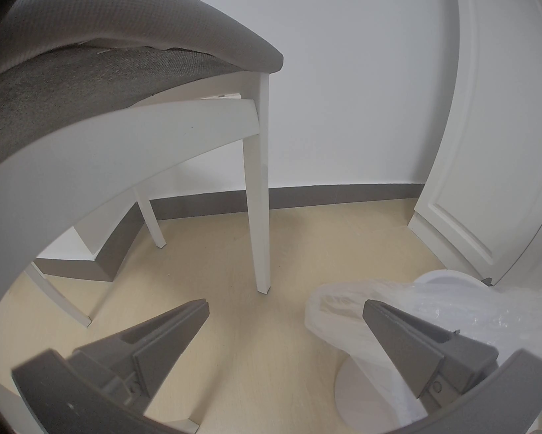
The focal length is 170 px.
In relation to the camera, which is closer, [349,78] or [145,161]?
[145,161]

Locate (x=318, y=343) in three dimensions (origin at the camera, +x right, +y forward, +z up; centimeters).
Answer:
(9.3, 29.4, -26.0)

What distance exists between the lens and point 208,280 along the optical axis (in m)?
0.42

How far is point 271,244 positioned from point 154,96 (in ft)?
1.52

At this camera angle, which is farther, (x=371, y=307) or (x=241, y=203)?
(x=241, y=203)

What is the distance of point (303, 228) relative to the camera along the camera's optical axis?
0.59 metres

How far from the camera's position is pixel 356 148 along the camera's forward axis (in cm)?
58.2

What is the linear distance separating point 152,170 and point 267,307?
1.216ft

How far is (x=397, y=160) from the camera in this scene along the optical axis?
633mm

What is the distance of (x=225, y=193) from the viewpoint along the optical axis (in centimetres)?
61.0

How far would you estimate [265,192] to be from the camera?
0.25m

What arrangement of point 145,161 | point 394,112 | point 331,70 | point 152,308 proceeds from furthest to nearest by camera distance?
1. point 394,112
2. point 331,70
3. point 152,308
4. point 145,161

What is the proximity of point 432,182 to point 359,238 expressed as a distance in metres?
0.34

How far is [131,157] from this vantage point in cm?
6.8

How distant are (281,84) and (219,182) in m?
0.38

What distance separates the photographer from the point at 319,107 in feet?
1.58

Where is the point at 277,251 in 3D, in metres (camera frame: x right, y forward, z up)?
(0.018, 0.507, -0.103)

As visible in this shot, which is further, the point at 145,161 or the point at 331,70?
the point at 331,70

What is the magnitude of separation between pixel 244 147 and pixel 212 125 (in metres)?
0.09

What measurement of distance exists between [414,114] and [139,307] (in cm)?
114.1

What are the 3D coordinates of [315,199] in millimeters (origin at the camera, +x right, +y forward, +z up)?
(180, 687, 71)

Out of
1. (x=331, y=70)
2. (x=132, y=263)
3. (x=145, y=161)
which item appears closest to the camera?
(x=145, y=161)

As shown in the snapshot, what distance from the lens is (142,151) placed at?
0.242ft
